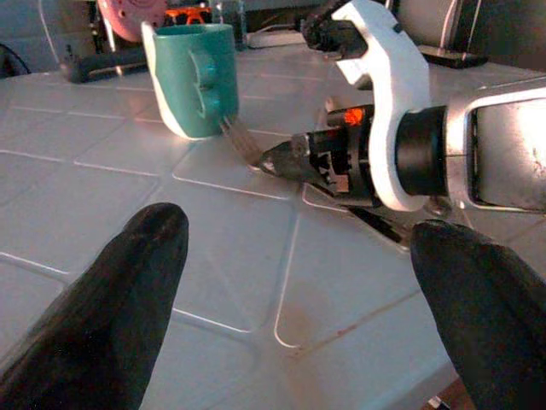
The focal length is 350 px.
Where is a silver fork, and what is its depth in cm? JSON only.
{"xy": [243, 143], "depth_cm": 30.9}
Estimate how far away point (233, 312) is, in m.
0.17
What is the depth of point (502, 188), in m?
0.15
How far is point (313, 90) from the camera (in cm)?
45.3
